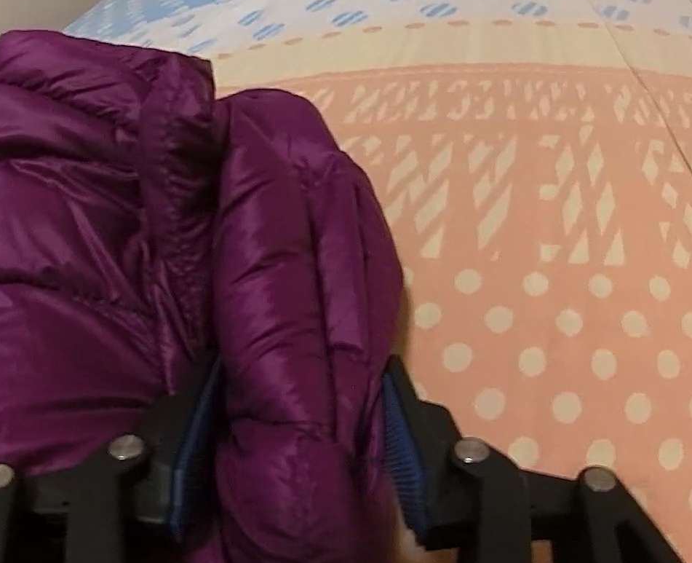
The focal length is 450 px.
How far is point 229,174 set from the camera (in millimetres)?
116

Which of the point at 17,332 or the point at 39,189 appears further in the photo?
the point at 39,189

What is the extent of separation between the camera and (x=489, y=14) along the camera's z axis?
0.27m

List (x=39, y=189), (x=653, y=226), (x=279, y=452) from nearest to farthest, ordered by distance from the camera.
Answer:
(x=279, y=452) → (x=39, y=189) → (x=653, y=226)

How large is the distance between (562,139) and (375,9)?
213mm

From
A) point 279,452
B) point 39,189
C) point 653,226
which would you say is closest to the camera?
point 279,452

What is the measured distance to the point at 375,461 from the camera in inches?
3.94

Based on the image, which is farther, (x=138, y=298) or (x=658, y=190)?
(x=658, y=190)

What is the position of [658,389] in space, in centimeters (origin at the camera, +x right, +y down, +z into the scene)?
(9.6, 3.4, 10.9)

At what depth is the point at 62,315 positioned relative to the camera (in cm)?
10.0

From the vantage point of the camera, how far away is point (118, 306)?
0.11 meters

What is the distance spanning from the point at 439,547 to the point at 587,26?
31.3cm

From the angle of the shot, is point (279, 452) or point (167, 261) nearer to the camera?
point (279, 452)

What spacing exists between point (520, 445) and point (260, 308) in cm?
8.0

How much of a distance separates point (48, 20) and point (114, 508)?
2140 mm

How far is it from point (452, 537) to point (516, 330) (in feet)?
0.26

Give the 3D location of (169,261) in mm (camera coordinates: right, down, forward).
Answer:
(-48, -5, 116)

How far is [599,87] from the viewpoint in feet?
0.64

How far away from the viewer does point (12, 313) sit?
0.304ft

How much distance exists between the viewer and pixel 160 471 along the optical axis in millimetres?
70

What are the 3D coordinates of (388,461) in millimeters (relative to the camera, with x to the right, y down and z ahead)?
(11, 41, 97)

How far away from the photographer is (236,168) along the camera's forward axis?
11.6 centimetres

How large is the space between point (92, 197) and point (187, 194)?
0.107 ft
